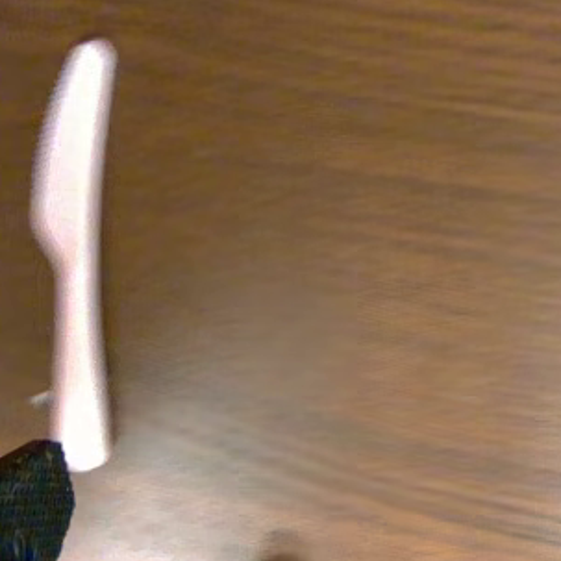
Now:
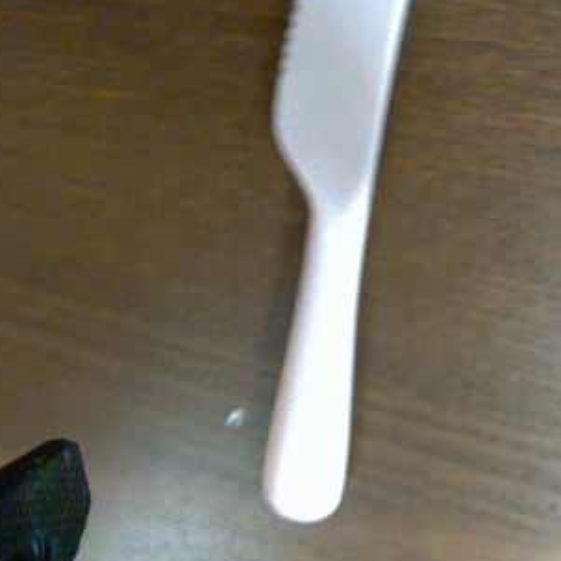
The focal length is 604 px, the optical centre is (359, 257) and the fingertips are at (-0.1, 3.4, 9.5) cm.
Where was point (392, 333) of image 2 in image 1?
[127, 345]
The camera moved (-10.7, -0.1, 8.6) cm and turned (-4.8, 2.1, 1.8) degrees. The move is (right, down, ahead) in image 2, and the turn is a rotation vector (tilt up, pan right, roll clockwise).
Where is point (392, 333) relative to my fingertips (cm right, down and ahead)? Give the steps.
Match in image 1: (127, 345)
Lens distortion: small
With the camera's turn undone = (127, 345) rotated by (4.8, -2.1, -1.8) degrees = (106, 302)
Disparity in x = 106 - 392 = -286 px
Pixels from centre = 106 - 359 = -253 px
Depth = (focal length * move right - pixels from centre * move ahead) / disparity = (604 * (-10.7) - (-253) * 8.6) / (-286) = (-6462.8 - (-2175.8)) / (-286) = -4287 / (-286) = 15.0 cm
Right of the camera = (x - centre x) * depth / focal length = (392 - 359) * 15.0 / 604 = 0.8 cm
Down from the camera = (y - centre y) * depth / focal length = (333 - 257) * 15.0 / 604 = 1.9 cm
From the fingertips = (right, down, depth) - fingertips = (0.8, 1.9, 15.0) - (-0.1, 3.4, 9.5) = (0.9, -1.5, 5.5) cm
Between the fingers? no
